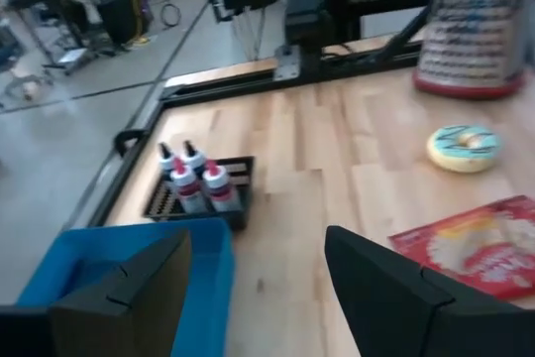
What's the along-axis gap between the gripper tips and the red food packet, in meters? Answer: 0.194 meters
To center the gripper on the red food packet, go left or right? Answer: right
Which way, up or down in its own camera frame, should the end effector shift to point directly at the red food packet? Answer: down
